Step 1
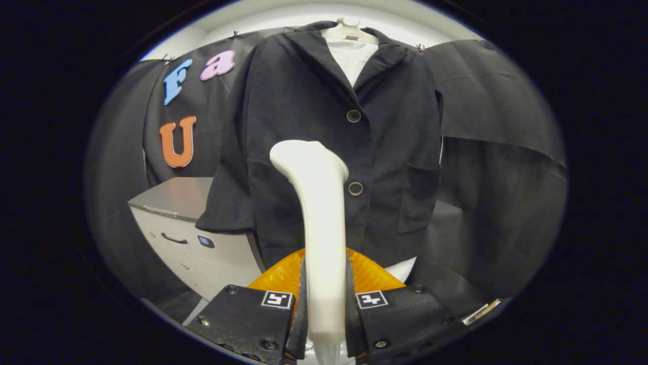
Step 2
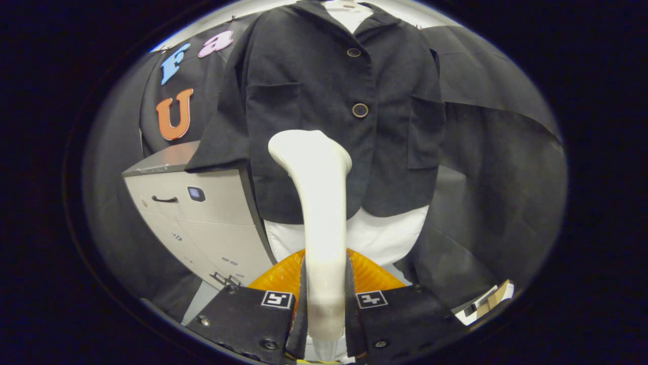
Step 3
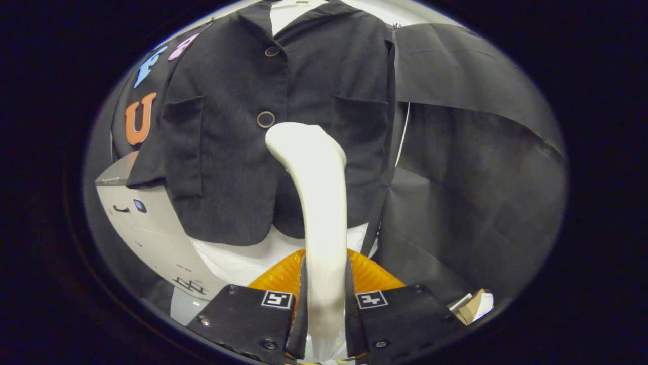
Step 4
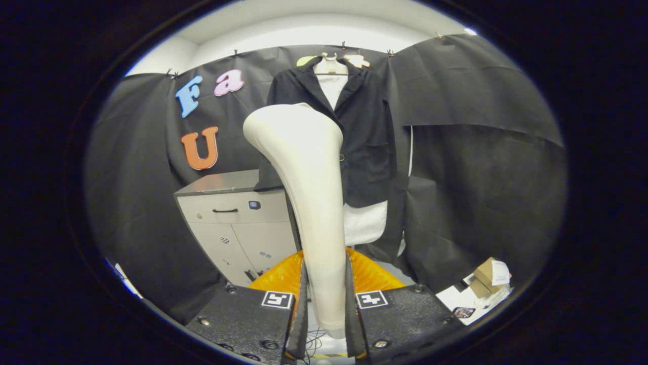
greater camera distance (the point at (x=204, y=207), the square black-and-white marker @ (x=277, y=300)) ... The point at (x=204, y=207)
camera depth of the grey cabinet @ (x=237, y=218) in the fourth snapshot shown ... 55.1 cm
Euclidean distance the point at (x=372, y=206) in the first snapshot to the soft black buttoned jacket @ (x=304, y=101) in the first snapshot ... 21.2 cm
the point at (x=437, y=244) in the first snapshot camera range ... 72.6 cm
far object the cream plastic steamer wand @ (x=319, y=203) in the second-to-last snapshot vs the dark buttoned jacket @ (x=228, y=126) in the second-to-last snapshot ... The dark buttoned jacket
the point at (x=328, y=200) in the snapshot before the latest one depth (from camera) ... 12.0 cm
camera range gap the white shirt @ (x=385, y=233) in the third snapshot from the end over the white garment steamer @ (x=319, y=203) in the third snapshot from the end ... 17.9 cm
